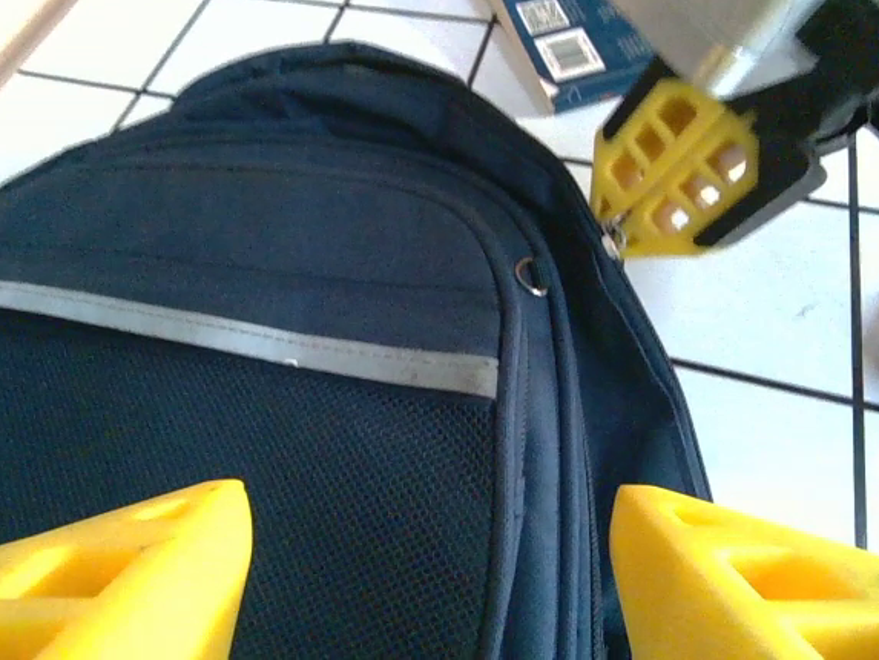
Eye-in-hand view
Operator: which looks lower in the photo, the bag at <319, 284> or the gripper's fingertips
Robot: the gripper's fingertips
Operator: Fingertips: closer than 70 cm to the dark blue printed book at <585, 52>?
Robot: yes
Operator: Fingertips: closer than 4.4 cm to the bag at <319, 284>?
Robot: no
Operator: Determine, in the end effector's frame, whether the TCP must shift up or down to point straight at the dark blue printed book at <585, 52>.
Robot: up
